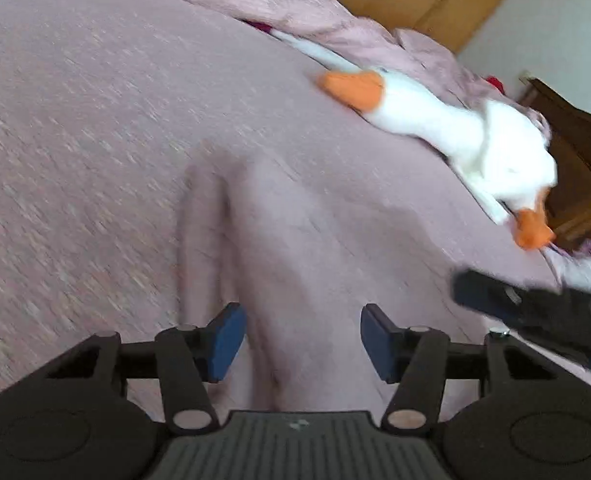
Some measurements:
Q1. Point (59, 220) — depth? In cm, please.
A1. 19.1 centimeters

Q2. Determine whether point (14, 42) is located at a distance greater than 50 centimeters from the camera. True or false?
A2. false

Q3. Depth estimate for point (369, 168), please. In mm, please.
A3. 521 millimeters

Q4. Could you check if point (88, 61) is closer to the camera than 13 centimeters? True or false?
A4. false

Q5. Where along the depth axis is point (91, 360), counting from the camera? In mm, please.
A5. 83 millimeters

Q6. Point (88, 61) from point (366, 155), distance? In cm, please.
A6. 41.5 centimeters

